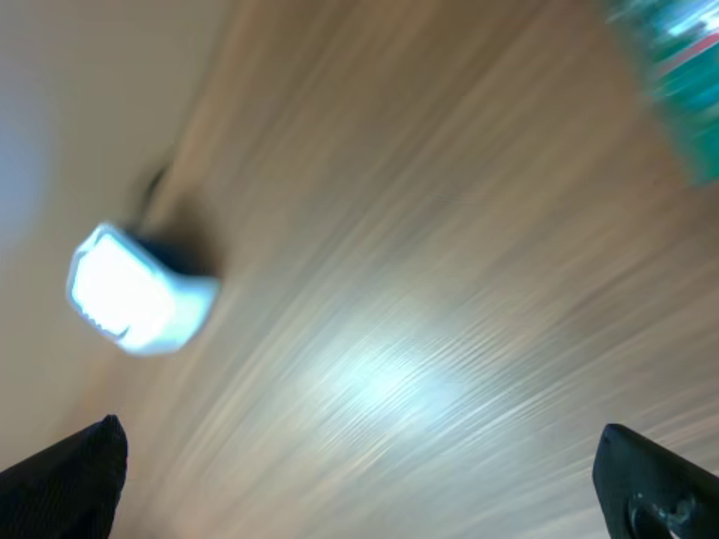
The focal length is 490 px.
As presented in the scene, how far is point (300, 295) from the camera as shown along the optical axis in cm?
42.8

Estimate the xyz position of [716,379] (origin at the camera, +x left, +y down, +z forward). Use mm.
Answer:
(-176, 54, 237)

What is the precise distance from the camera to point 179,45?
0.450 metres

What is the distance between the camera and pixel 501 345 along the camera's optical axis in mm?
310

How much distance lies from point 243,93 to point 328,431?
1.033 feet

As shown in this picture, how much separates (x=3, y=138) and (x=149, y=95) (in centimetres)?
12.9

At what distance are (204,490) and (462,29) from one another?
551mm

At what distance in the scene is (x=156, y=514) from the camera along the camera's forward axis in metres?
0.663

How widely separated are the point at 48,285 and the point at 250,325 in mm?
298

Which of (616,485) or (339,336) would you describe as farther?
(339,336)

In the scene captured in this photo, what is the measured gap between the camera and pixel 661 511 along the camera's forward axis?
0.246ft

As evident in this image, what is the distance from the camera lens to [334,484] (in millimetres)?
426

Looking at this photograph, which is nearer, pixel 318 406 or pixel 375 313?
pixel 375 313

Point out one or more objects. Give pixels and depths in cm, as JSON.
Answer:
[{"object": "white rounded scanner box", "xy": [138, 292], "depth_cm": 48.5}]

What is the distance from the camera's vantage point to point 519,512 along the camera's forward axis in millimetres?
313

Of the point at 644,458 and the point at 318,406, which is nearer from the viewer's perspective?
the point at 644,458

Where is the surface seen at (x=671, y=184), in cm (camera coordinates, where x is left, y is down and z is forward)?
(-15.6, -4.2, 24.0)

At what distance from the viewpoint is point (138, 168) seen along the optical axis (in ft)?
1.751
